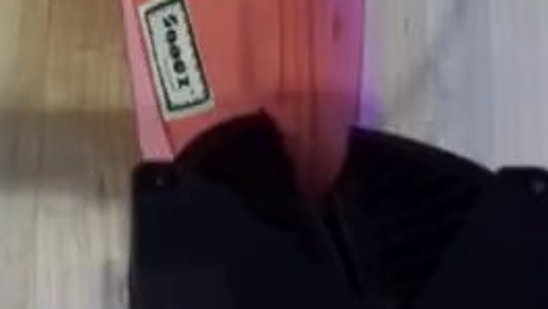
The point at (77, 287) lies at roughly 26 cm from the camera.
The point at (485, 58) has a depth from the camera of 29 cm.
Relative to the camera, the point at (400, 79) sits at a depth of 28 cm.
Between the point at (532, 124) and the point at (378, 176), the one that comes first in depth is the point at (378, 176).
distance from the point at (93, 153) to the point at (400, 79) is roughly 11 cm
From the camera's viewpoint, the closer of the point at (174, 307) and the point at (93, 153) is the point at (174, 307).
